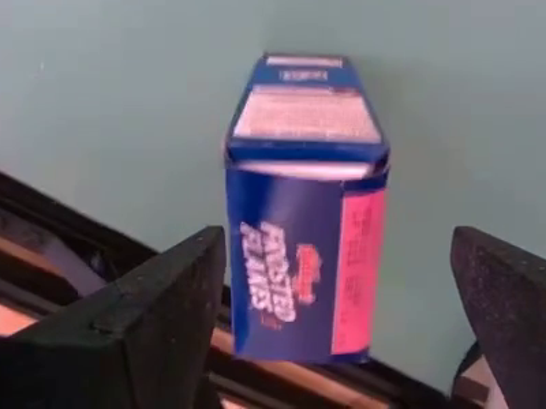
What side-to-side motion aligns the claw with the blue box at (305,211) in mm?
left: 9

